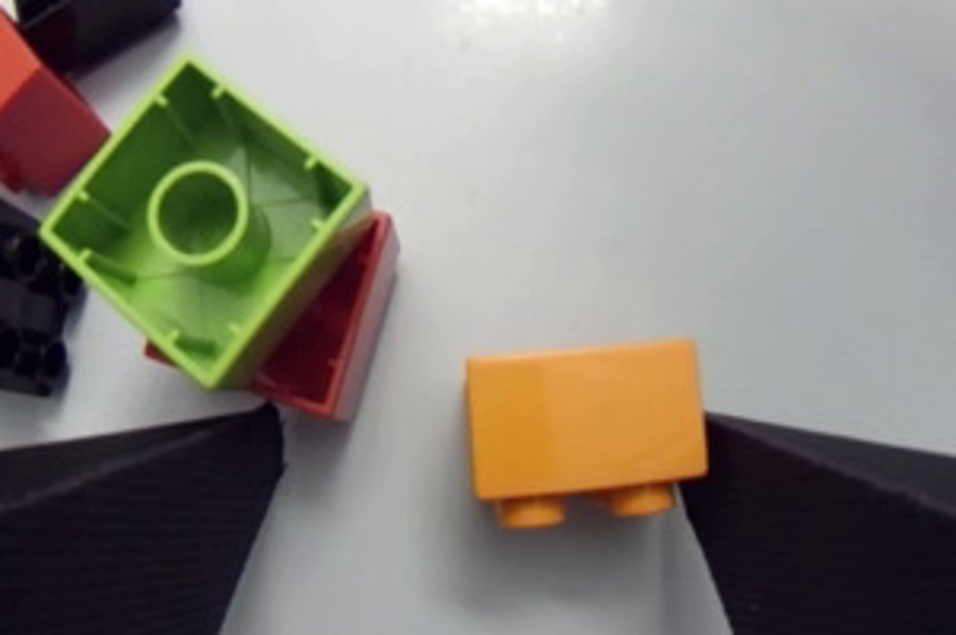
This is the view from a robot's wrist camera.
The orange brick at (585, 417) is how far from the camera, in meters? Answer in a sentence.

The orange brick at (585, 417) lies at roughly 0.092 m from the camera.

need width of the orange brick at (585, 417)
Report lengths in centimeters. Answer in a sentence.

Side to side, the width of the orange brick at (585, 417) is about 1.9 cm.

